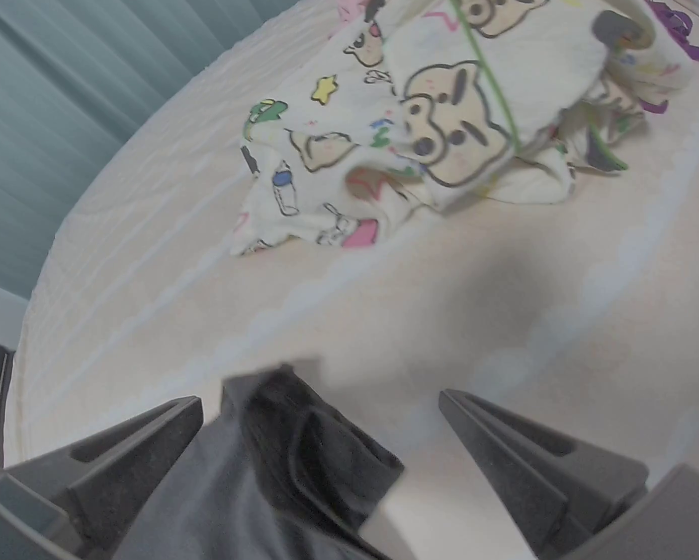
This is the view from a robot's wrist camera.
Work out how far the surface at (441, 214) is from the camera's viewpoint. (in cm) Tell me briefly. 12.6cm.
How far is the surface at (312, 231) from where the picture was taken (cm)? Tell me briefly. I'd say 14.2cm.
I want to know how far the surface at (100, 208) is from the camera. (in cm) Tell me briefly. 42.5cm from the camera.
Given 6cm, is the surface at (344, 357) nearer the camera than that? No.
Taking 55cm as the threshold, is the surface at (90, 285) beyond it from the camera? No.
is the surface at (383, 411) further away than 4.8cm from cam Yes.
